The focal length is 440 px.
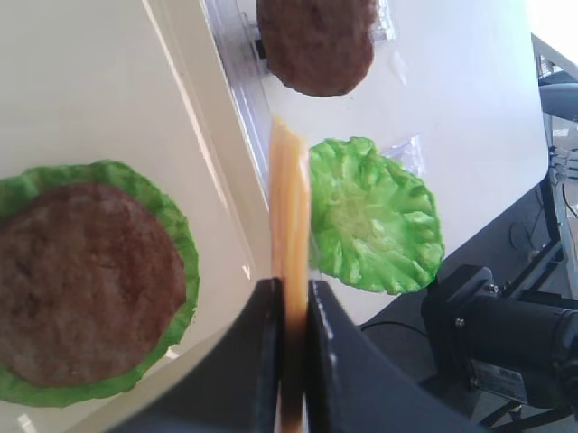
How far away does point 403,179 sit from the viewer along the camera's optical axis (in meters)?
0.26

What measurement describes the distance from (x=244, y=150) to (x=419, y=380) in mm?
320

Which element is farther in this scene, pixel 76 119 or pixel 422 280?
pixel 422 280

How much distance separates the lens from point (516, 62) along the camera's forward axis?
0.53m

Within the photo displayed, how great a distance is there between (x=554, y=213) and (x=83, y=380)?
2.27m

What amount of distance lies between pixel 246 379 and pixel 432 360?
436 millimetres

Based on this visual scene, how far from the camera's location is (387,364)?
0.08m

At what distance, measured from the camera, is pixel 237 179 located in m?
0.28

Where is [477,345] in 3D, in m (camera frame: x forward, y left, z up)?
(0.427, -0.179, -0.143)

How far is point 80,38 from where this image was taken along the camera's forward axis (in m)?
0.23

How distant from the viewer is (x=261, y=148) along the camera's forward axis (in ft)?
0.93

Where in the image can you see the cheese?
[289, 199]

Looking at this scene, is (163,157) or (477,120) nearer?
(163,157)

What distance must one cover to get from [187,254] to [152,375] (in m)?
0.08

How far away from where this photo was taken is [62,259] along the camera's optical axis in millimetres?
193

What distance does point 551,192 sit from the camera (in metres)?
2.03

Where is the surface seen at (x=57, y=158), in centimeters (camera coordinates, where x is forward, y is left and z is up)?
(23.0, 12.0, 2.0)

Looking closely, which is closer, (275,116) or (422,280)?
(422,280)
